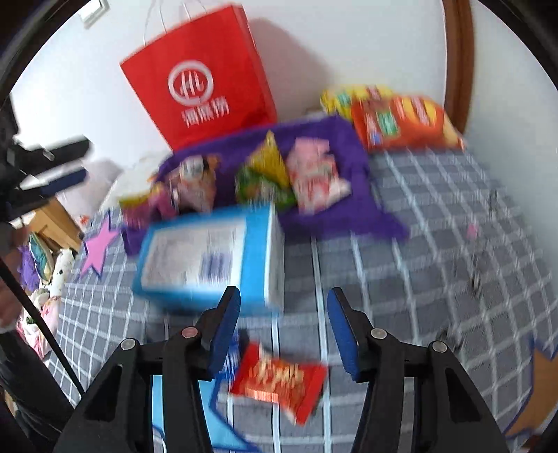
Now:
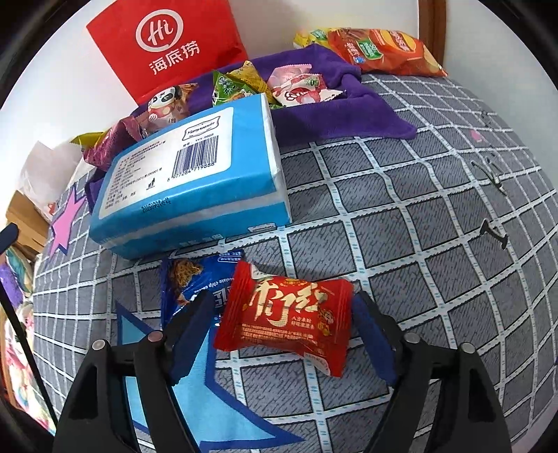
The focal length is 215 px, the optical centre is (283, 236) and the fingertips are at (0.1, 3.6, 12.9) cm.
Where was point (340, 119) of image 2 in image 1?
[339, 223]
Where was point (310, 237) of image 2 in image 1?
[293, 330]
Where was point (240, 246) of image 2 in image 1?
[244, 327]
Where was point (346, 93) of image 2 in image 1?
[351, 191]
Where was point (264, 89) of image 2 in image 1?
[281, 175]
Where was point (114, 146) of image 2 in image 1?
[150, 217]
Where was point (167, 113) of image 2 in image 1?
[196, 188]
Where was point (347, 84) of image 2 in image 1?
[354, 181]
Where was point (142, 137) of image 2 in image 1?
[174, 212]
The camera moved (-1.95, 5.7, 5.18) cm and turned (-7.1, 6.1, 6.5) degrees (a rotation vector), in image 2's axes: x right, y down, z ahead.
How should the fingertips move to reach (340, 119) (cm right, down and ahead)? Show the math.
Same point in image 1: (339, 223)
Lens distortion: too large to triangulate
Estimated depth ≈ 16.0 cm
Right of the camera ≈ 4.9 cm
Down from the camera ≈ -10.1 cm
Offset = (right, down, depth) − fingertips = (4.9, -10.1, 16.0) − (0.1, 3.6, 12.9) = (4.8, -13.7, 3.1) cm
Between the fingers? no
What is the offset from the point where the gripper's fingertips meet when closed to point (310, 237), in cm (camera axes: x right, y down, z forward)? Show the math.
Same point in image 1: (293, 330)
Lens distortion: too large to triangulate
Estimated depth ≈ 13.6 cm
Right of the camera = (x − centre x) × depth ÷ focal length = (310 − 283) × 13.6 ÷ 215 = 1.7 cm
Down from the camera = (y − centre y) × depth ÷ focal length = (237 − 236) × 13.6 ÷ 215 = 0.1 cm
Offset = (right, down, depth) − fingertips = (1.7, 0.1, 13.6) − (0.1, 3.6, 12.9) = (1.6, -3.5, 0.7) cm
Between the fingers? no
